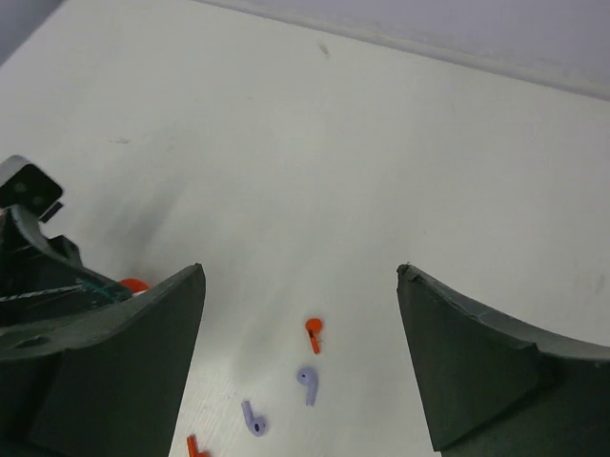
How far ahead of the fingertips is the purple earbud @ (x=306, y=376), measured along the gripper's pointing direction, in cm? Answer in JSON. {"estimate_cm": 2.6}
